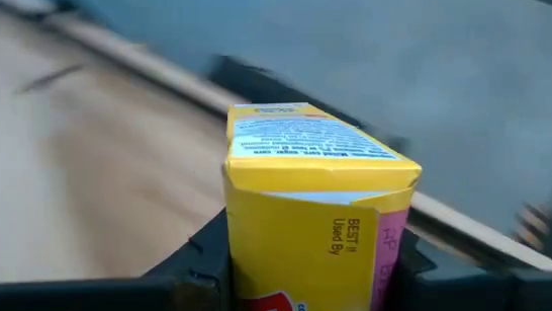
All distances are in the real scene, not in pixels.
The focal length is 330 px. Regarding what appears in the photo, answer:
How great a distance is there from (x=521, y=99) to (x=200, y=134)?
0.68 metres

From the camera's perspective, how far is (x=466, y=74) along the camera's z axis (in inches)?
29.40

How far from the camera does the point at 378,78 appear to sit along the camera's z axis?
76.1 cm

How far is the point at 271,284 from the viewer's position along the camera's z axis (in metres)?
0.07

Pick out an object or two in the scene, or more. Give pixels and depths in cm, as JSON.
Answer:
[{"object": "yellow cereal box", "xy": [312, 223], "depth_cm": 6.5}]

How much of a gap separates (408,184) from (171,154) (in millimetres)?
452

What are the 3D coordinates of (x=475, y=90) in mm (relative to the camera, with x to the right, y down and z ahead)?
(438, -142, 731)

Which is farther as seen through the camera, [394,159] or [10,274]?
[10,274]

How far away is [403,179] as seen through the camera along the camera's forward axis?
0.221 feet

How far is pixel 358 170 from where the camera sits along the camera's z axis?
0.218 feet

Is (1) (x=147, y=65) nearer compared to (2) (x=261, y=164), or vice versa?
(2) (x=261, y=164)

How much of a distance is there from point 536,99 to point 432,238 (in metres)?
0.51

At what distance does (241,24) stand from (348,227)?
77.8 centimetres

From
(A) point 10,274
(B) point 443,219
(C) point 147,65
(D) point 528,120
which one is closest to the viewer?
(A) point 10,274

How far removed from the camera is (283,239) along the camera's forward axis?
0.218 feet

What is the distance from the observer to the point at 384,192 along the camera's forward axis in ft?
0.22

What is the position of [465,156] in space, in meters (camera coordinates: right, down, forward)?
(0.381, 0.002, 0.670)

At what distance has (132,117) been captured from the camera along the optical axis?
502mm
